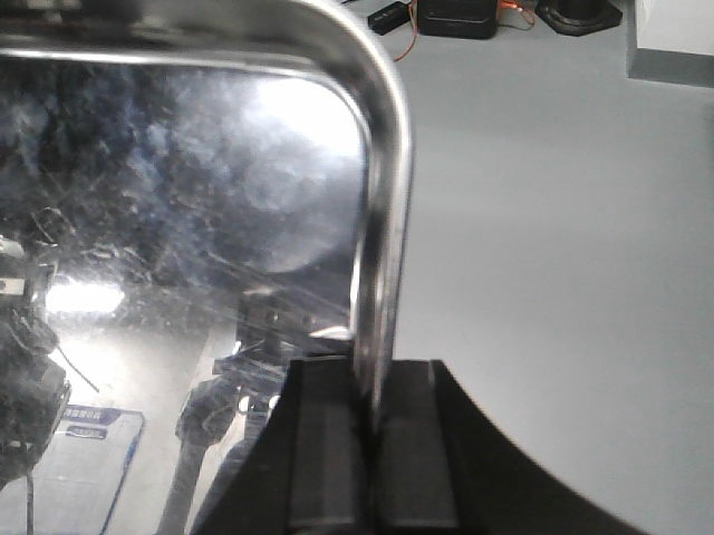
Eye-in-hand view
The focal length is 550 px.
> Measure the spot at pixel (596, 463) to the silver tray at (190, 201), straight line. [centimeters] Number only.
113.0
> Measure the straight-line distance from the spot at pixel (399, 404) to the spot at pixel (444, 317). [centimeters] Number only.
141.3
> From the camera's point of view, is the spot at pixel (596, 463) or the spot at pixel (515, 353) farther away?
spot at pixel (515, 353)
> camera to the silver tray at (190, 201) distance pls
[centimeters] Number only.
17.0
> How much greater is the camera distance to the spot at pixel (444, 317) than to the spot at pixel (288, 469), in centimeters? Number only.
140.3
> I'm trying to figure out if the spot at pixel (531, 187) or the spot at pixel (399, 404) is closer to the camera. Which?
spot at pixel (399, 404)
